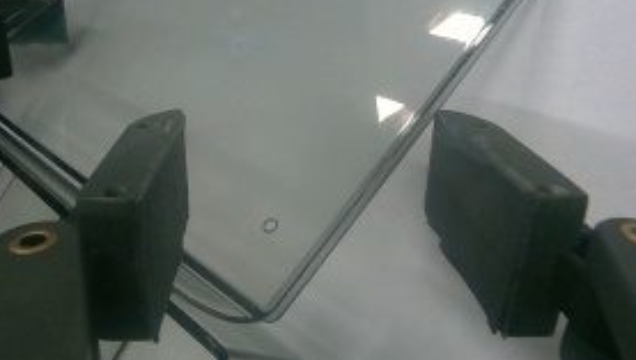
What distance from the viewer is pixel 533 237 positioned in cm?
7.3

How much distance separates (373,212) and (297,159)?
28 mm

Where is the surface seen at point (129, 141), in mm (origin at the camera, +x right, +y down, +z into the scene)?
(-33, -7, 84)

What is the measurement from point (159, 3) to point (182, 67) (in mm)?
43

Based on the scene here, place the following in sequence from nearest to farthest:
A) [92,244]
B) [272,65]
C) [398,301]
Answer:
[92,244]
[398,301]
[272,65]

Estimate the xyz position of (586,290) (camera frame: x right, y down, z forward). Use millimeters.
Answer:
(35, 14, 70)

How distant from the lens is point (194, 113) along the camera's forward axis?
167 millimetres

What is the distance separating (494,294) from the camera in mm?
82

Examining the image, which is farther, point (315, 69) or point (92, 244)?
point (315, 69)

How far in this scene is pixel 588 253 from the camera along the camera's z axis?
0.07 metres

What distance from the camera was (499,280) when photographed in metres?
0.08

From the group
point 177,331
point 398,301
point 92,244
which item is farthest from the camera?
point 177,331

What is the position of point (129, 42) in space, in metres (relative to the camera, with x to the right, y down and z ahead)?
(-0.079, -0.058, 0.199)

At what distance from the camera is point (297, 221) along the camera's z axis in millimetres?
134

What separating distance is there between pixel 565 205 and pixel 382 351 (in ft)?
0.19

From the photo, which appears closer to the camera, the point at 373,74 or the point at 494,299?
the point at 494,299

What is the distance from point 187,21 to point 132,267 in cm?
14.5

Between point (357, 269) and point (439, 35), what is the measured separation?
0.07 metres

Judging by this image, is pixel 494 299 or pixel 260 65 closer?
pixel 494 299

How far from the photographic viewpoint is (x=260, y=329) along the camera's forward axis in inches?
5.02

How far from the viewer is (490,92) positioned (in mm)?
125

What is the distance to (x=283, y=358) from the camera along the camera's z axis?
0.400 ft

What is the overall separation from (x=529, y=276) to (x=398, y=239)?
47 mm
